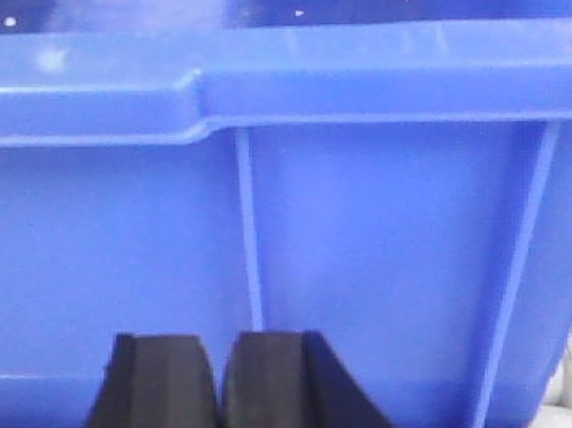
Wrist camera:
quick q: the spot at pixel x=281, y=144 farther from cam than the spot at pixel x=283, y=409? Answer yes or no.
yes
Between the bin located at x=188, y=201 and the spot at pixel x=369, y=338, which is at greater depth?
spot at pixel x=369, y=338
Depth to the spot at pixel x=356, y=152, please. [inches] Number only.
7.8
How far are the bin located at x=188, y=201 and the spot at pixel x=138, y=257 from each other? [inches] Number only.
1.0
Could you check which is nearer to the camera, the spot at pixel x=138, y=257 or the spot at pixel x=437, y=58?
spot at pixel x=437, y=58
Find the depth of the spot at pixel x=46, y=306. [inches] Number only.
9.3
Please estimate how far the spot at pixel x=281, y=144 lies from the spot at pixel x=369, y=338. [inches] Number only.
3.2
